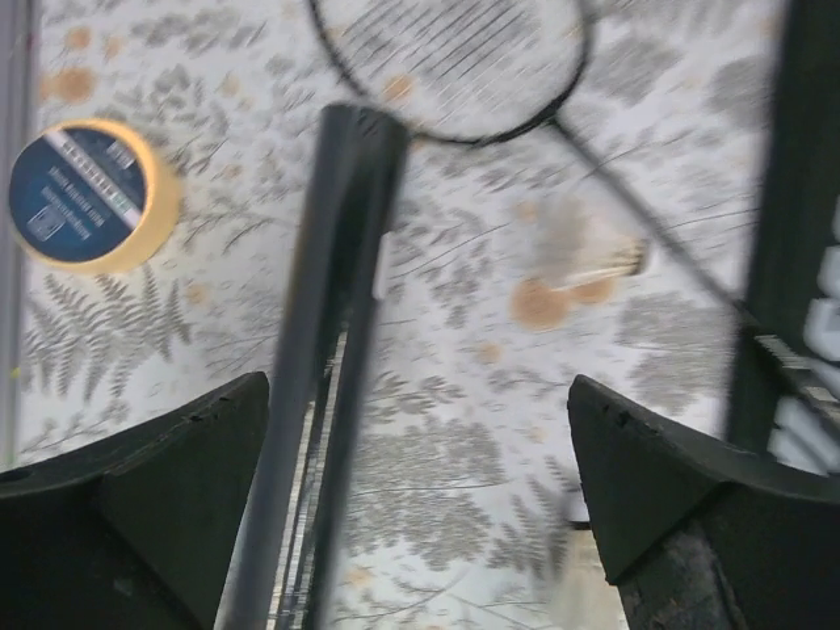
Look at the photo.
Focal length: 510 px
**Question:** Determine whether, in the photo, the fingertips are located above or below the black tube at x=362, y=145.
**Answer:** The fingertips appear below the black tube at x=362, y=145 in the photo.

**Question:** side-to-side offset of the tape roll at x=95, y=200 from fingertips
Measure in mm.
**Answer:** 220 mm left.

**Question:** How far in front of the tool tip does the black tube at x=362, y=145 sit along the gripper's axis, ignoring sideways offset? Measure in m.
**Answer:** Estimated 0.212 m.

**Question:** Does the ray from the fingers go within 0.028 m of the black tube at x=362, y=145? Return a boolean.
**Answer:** False

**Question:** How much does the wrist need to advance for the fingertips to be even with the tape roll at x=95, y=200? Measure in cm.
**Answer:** I'd say 20.0 cm.

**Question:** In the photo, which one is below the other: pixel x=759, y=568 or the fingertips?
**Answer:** Pixel x=759, y=568 appears below the fingertips in the photo.

